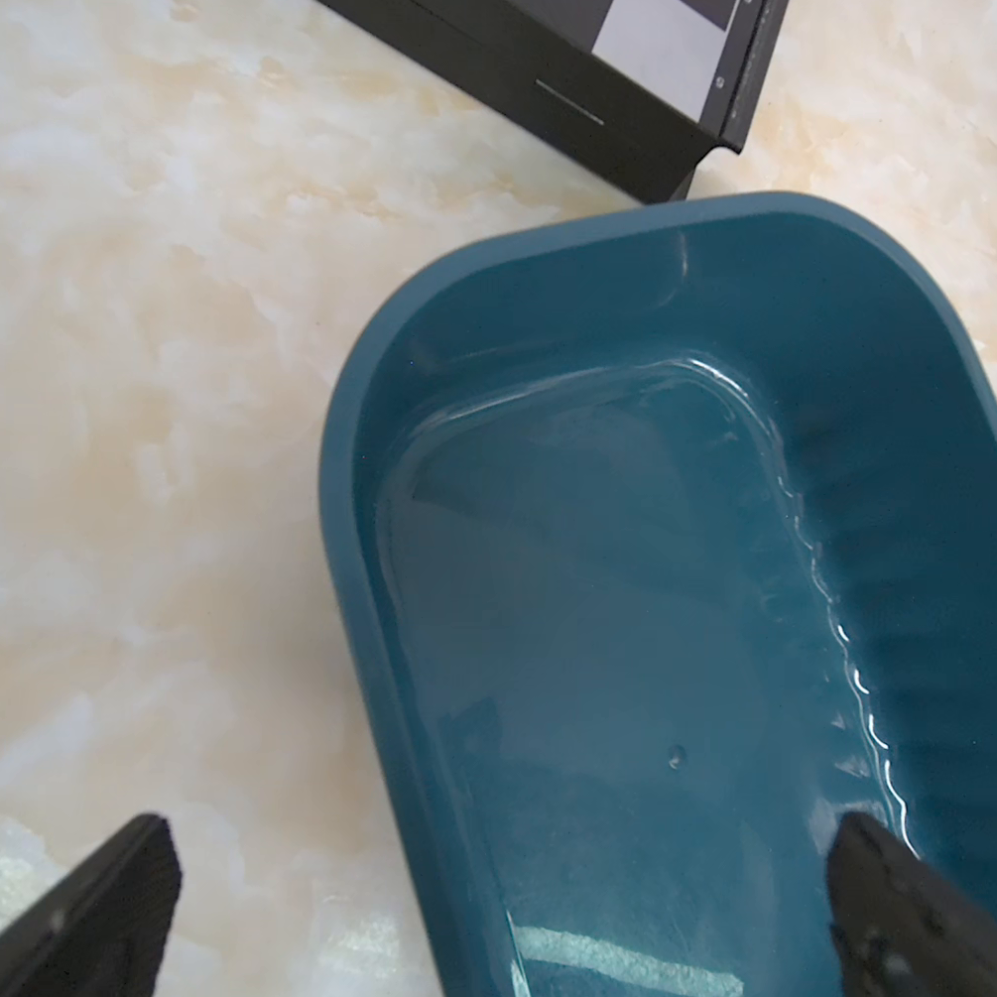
Tell me whether the blue storage box at 702,579 sits left of the fingers. True or false?
false

What's the remaining forward stroke to the blue storage box at 702,579? Spell it out.
ten centimetres

